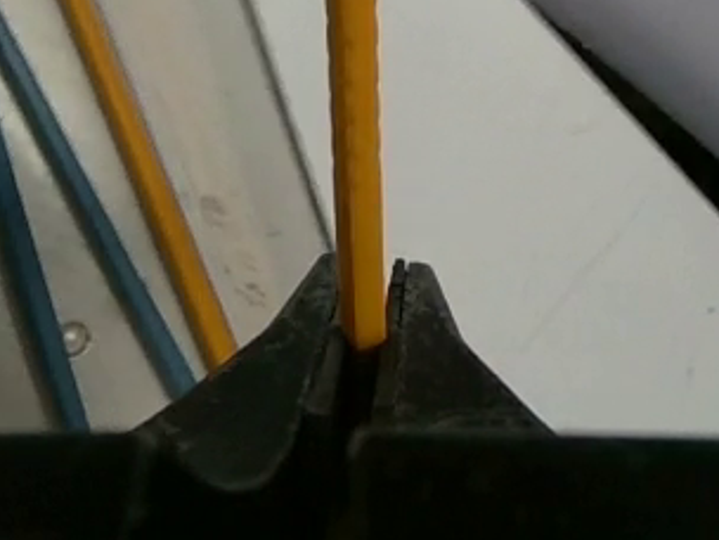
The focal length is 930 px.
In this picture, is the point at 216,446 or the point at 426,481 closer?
the point at 426,481

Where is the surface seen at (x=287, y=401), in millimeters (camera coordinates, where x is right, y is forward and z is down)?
(-7, 90, 12)

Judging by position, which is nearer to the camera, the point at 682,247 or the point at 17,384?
the point at 17,384

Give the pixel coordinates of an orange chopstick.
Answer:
(353, 131)

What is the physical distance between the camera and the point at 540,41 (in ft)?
0.997

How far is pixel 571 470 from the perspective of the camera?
3.4 cm

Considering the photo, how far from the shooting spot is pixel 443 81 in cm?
28.0

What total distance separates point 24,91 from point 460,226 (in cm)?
14.5

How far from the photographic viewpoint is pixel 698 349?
408 mm

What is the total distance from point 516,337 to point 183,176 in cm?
14.7

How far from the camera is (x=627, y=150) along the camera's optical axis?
0.346 meters

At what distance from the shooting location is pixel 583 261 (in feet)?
1.121

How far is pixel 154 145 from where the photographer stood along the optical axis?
0.728 ft

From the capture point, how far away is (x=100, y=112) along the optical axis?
0.214 m

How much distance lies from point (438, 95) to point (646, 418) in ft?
0.611

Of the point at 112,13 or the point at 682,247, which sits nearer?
the point at 112,13

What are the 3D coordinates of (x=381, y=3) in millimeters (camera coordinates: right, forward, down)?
(7, 259, -76)

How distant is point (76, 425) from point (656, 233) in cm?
24.2
